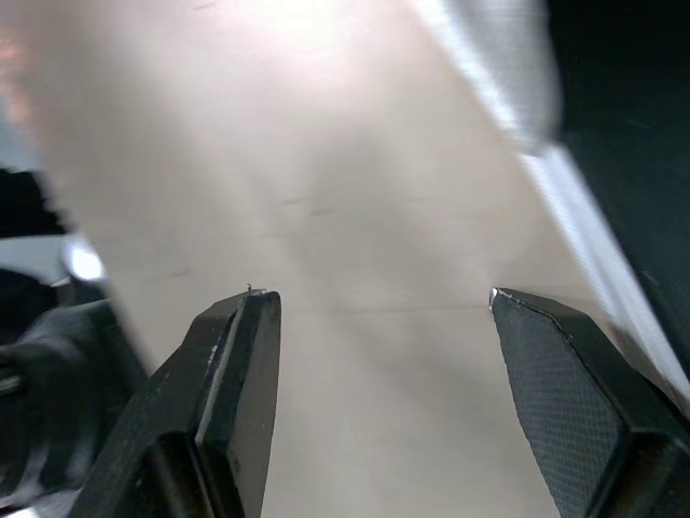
**closer to camera: the point at x=231, y=208 or the point at x=392, y=50?**
I'd say the point at x=392, y=50.

**Does the camera see the point at x=373, y=217 from a shorter distance than the point at x=234, y=230? (Y/N)**
Y

**Which sits in front relative to the camera, the point at x=662, y=241 or the point at x=298, y=251?**
That would be the point at x=662, y=241.

**Compute the depth of the point at x=207, y=54 in camera coordinates.**
Around 127 mm.

